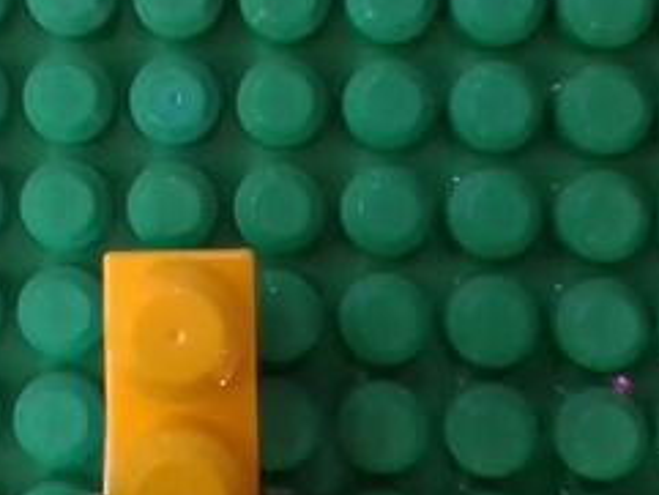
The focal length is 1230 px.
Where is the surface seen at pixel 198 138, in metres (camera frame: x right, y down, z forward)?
(-0.038, -0.032, 0.359)

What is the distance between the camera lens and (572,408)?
14.68 inches

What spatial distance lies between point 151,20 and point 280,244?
0.08 metres

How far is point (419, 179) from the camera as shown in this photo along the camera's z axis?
36.9 cm

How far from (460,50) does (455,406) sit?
0.343ft

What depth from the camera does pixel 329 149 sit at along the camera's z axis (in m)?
0.37

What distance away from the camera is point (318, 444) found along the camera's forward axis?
0.37 metres

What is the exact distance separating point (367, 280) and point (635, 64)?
0.338 ft

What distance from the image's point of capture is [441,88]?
370mm

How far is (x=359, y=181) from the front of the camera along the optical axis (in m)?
0.36

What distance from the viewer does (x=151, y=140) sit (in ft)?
1.19

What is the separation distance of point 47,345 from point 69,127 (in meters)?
0.06

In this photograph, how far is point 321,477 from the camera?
1.217ft

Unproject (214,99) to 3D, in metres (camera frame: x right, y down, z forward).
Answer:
(-0.033, -0.043, 0.359)

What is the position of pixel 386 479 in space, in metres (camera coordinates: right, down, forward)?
(0.016, 0.068, 0.373)

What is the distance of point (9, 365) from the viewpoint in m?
0.36

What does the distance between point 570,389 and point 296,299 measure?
0.09 metres

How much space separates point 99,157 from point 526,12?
13.2 centimetres
